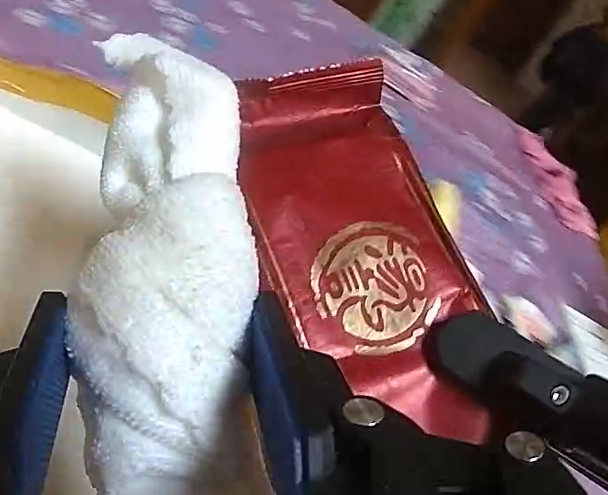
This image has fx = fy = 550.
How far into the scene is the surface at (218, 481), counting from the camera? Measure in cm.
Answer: 10.3 cm
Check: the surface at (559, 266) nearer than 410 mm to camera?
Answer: nope
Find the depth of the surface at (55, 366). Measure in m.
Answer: 0.097 m
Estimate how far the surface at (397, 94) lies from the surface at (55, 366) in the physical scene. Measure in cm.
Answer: 64.0 cm
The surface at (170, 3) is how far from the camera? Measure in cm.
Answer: 49.9 cm
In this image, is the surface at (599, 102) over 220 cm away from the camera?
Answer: yep
